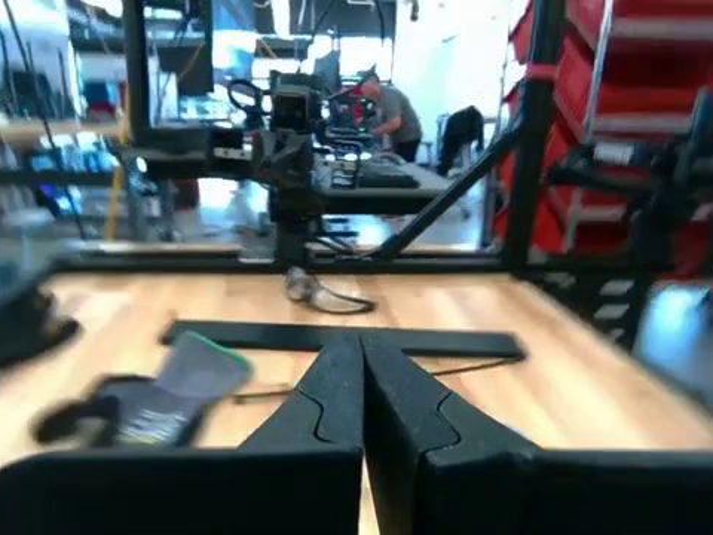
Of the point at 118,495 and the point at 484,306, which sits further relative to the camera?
the point at 484,306

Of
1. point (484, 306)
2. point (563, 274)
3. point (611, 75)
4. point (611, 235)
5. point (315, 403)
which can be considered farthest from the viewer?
point (611, 235)

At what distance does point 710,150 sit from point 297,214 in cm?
64.8

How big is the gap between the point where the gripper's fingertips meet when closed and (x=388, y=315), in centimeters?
52.5

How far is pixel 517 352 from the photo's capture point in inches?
21.04

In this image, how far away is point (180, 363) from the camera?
438 mm

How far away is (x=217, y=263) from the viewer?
0.762 meters

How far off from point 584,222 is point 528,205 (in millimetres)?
1708

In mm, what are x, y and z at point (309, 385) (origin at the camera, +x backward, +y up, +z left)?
(-75, -19, 7)

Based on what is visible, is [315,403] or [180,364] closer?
[315,403]

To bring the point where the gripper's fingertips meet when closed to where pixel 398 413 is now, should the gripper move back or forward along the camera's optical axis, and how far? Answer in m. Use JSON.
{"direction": "back", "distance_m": 0.036}

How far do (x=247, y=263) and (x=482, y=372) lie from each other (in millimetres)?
415

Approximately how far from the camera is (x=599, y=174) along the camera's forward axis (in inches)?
32.60

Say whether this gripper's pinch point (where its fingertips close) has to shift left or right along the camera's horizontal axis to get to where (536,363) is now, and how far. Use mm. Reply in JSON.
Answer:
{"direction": "right", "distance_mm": 190}

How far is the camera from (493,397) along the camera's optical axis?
458mm

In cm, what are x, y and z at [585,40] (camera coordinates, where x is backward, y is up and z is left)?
(-203.7, 92.7, -93.5)

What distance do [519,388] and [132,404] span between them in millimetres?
354

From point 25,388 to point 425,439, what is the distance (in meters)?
0.488

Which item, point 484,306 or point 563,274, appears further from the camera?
point 563,274

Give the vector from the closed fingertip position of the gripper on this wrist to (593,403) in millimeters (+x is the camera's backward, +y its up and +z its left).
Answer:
(-347, -105, -216)

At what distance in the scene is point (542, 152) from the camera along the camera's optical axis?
76.1 cm

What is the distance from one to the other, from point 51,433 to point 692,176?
0.903 meters

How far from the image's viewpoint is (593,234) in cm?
234.5

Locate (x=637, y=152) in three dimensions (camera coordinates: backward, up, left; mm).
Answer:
(-810, 186, -454)

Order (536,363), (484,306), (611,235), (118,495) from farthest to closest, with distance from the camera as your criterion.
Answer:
(611,235), (484,306), (536,363), (118,495)

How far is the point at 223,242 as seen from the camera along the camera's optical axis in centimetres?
86.0

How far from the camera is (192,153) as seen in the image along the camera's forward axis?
1.075 meters
